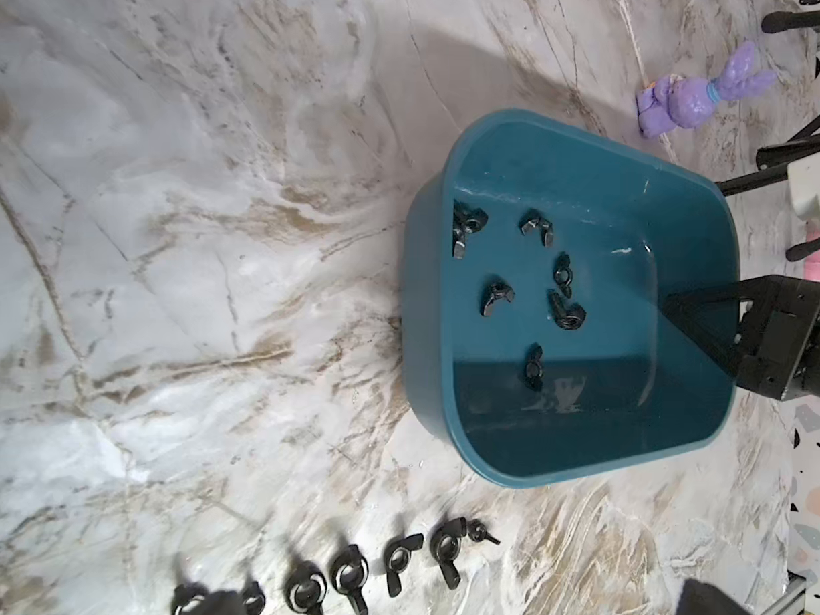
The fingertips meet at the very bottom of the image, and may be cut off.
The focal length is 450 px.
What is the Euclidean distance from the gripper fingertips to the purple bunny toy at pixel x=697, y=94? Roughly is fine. Around 37 cm.
